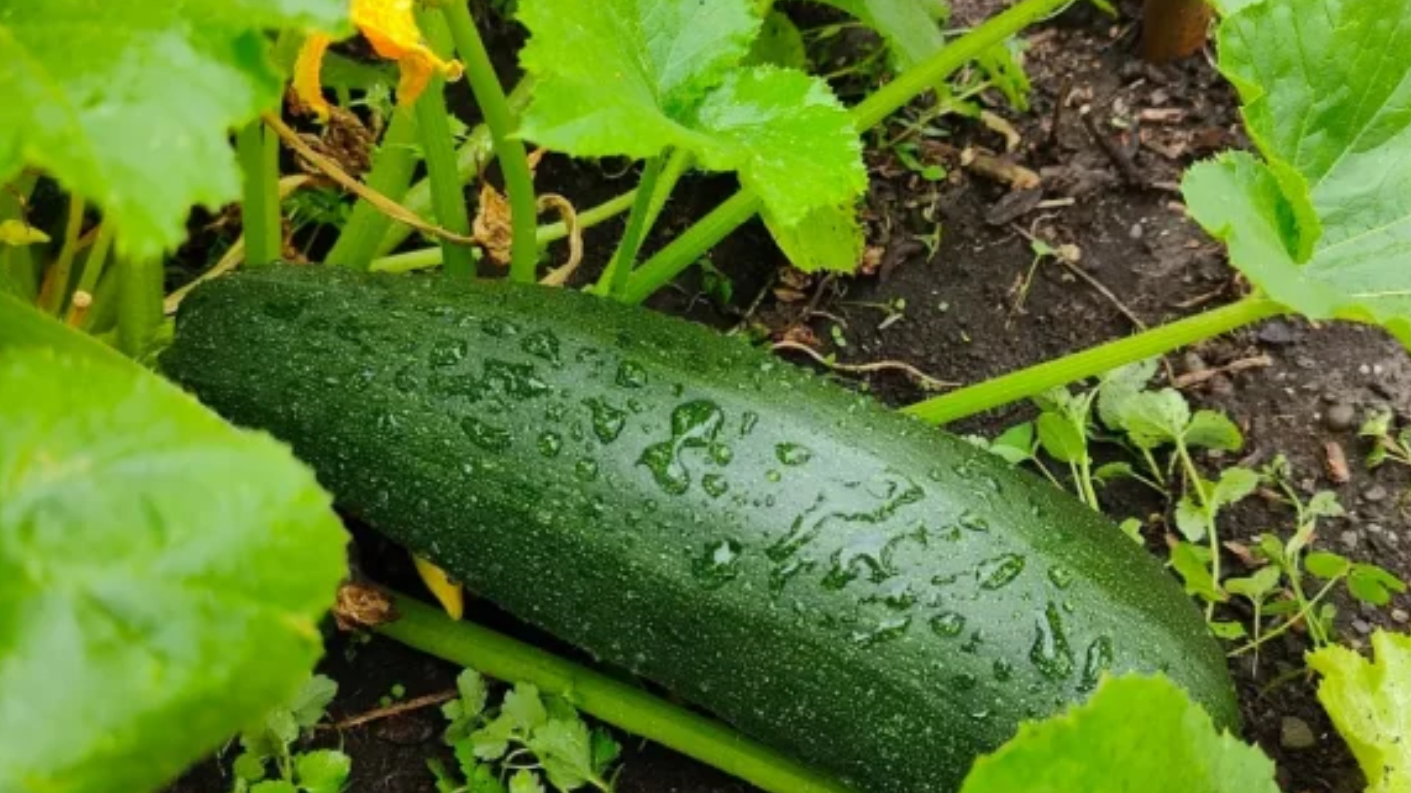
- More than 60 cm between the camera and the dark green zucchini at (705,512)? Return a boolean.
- True
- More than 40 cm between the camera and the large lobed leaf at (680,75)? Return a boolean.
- True
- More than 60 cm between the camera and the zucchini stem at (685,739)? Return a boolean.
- True
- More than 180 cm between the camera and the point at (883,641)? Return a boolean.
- False
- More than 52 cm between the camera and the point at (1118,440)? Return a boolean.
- True
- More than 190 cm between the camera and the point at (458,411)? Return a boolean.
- False
